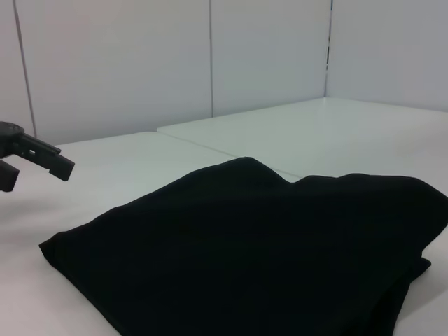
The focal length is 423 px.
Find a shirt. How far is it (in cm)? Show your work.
Pixel: (266, 245)
Edge pixels: (39, 246), (426, 246)
Size in the image = 426 - 39 = 387 px
Actual size ≈ 35.3 cm
Distance = focal length * actual size / size in the image = 423 * 35.3 / 387 = 38.6 cm
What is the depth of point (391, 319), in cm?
29.8
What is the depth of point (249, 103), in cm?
110.2
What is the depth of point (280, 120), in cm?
95.8
